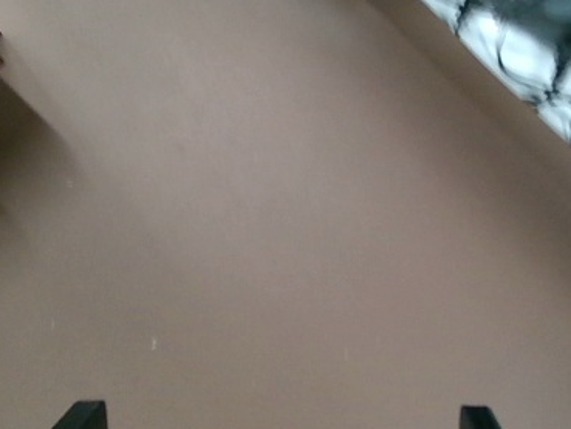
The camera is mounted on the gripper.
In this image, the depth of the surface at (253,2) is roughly 66.2 centimeters.
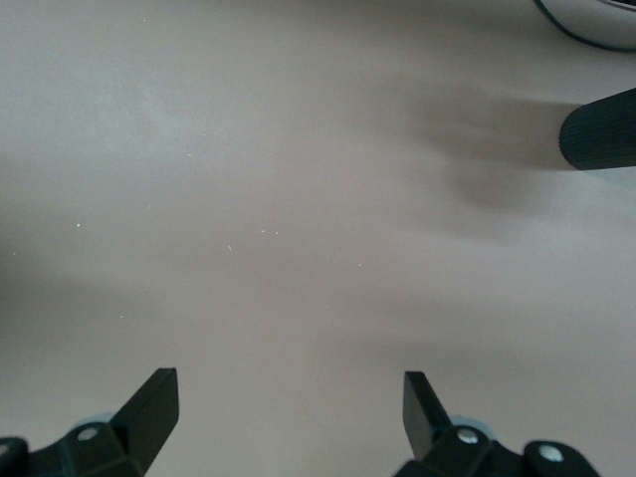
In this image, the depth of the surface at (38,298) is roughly 56.5 centimeters.
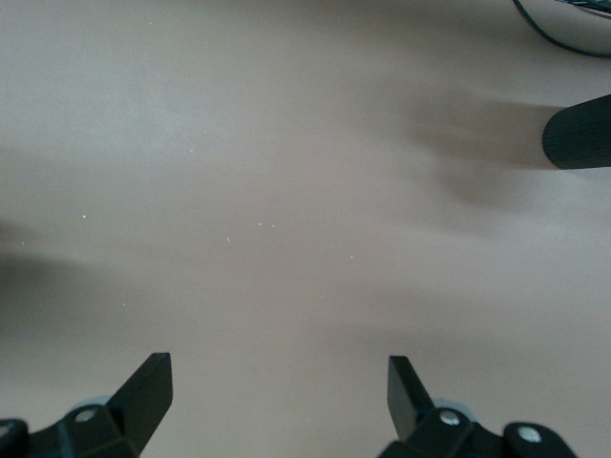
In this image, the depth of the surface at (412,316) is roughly 59.3 centimeters.
